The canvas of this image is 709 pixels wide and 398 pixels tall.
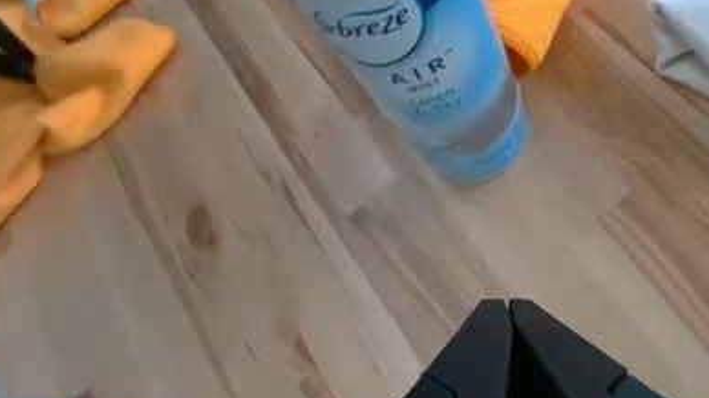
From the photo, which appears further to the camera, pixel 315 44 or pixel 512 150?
pixel 315 44

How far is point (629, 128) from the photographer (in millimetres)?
270

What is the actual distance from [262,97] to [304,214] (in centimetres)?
9.0

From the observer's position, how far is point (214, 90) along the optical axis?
402 millimetres

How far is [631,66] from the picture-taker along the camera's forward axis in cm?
28.1

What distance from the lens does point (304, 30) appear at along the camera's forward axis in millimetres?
388

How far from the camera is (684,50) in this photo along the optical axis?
25.3 centimetres

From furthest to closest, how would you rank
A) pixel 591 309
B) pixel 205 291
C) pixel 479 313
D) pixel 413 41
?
pixel 205 291 > pixel 591 309 > pixel 413 41 > pixel 479 313

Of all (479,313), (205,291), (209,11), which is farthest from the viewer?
(209,11)

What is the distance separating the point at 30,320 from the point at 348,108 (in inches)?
9.24

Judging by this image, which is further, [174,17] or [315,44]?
[174,17]

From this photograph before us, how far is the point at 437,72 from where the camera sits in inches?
8.33

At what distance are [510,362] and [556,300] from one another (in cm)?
19.1

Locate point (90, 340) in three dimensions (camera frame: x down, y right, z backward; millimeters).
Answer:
(82, -150, -368)

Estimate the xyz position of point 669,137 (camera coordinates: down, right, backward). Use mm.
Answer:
(-29, 148, -259)

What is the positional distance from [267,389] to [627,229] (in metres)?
0.193

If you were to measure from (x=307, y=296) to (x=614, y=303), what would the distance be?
0.505 ft

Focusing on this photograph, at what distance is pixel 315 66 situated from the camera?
0.372 m

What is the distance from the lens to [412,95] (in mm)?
222

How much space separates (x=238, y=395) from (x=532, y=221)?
0.566ft

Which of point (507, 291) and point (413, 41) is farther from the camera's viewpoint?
point (507, 291)

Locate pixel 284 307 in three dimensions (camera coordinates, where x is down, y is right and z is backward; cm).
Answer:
(5.7, -3.5, -31.8)

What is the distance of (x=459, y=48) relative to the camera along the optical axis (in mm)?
208
